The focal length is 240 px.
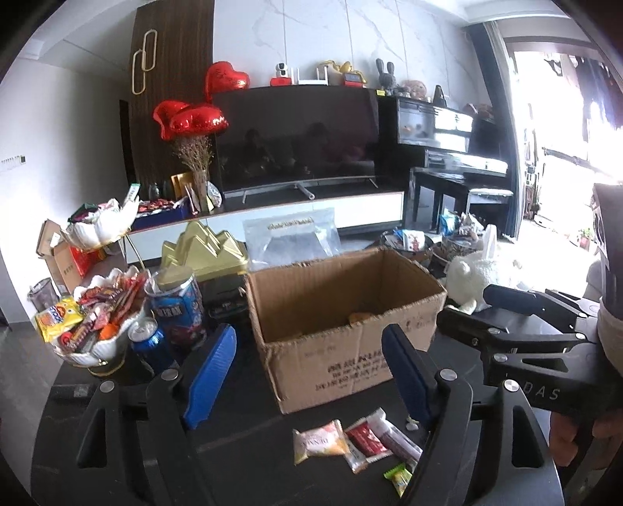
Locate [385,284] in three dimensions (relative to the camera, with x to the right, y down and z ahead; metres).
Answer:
(0.135, 0.035, 0.405)

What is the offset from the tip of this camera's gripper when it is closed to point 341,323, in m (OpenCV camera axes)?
(0.062, 0.075, 0.302)

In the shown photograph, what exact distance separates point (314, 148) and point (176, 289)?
1.50m

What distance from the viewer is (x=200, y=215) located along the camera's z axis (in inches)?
52.25

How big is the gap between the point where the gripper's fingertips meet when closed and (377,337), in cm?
15.2

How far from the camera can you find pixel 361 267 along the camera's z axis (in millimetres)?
387

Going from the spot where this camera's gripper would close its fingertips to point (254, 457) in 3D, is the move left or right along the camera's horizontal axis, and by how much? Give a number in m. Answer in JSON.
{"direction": "left", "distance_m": 0.070}

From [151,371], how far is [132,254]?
4.377 feet

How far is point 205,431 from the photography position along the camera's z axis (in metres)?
0.26

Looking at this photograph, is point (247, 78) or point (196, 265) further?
point (247, 78)

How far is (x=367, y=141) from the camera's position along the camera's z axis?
5.274 feet

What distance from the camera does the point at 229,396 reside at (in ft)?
1.02

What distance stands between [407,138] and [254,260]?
162.2 centimetres

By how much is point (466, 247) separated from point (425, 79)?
198.8 centimetres

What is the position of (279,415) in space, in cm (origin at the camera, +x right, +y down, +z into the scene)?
(-4.1, 21.3, 28.6)

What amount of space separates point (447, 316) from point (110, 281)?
0.63m

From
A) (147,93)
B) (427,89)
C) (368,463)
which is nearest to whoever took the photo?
(368,463)

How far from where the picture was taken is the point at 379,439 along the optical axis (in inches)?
9.24

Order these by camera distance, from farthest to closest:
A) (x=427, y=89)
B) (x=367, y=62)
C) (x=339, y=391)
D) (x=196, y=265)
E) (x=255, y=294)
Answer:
(x=427, y=89) > (x=367, y=62) > (x=196, y=265) > (x=255, y=294) > (x=339, y=391)

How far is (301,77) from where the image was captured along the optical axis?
134.7 centimetres

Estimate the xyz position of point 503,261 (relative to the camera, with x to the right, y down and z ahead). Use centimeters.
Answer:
(45.4, -0.7, 42.2)

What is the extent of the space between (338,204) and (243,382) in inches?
50.93

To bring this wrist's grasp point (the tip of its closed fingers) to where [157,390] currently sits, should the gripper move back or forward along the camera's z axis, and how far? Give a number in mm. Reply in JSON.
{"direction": "back", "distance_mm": 66}

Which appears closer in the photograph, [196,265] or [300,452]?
[300,452]

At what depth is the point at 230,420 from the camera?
275 millimetres

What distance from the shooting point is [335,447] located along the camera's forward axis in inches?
8.85

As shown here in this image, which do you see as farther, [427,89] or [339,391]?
[427,89]
